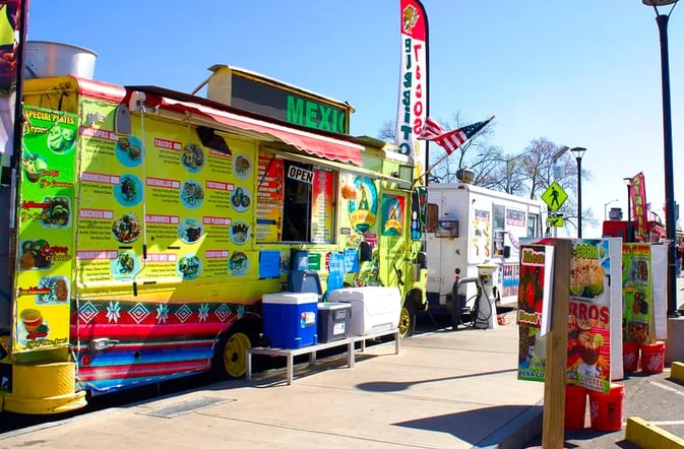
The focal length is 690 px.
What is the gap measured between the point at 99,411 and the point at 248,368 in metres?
1.95

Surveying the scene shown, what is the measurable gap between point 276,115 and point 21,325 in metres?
4.58

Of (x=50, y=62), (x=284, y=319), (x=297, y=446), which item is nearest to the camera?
(x=297, y=446)

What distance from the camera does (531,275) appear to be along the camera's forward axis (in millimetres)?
5895

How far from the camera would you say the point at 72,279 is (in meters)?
5.89

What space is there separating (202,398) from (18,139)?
9.63ft

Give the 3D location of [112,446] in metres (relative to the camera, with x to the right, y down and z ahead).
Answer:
(-1.68, 1.63, 5.08)

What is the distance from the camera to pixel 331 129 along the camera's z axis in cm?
1038

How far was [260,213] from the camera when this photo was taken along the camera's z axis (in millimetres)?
8154

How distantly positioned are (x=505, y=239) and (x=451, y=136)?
5.08m

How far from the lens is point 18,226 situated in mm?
5440

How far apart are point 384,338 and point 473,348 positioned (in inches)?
63.9

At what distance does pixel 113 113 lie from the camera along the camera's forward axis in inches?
248

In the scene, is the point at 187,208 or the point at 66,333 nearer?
the point at 66,333

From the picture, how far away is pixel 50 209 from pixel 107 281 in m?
0.86

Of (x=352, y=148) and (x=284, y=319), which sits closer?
(x=284, y=319)

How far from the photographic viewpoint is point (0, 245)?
5678 mm

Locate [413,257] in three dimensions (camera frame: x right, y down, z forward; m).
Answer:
(1.18, 0.55, 11.53)

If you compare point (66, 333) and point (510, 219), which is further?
point (510, 219)

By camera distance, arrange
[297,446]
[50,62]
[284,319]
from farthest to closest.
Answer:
[284,319], [50,62], [297,446]

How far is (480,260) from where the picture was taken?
14.2 meters

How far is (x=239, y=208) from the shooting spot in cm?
776

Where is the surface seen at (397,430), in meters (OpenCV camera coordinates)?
(0.46, 1.69, 5.69)
